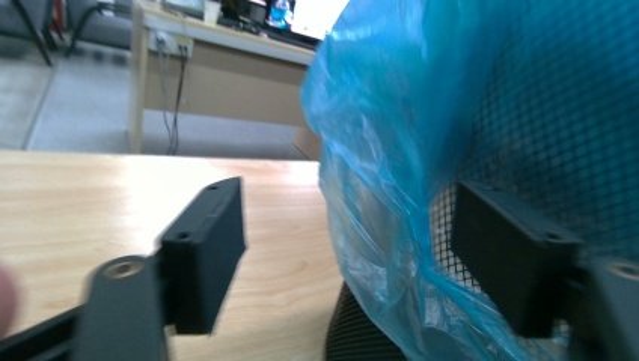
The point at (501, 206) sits 0.085 metres from the camera.
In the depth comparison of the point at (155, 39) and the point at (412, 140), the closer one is the point at (412, 140).
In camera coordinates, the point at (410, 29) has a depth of 0.119 metres.
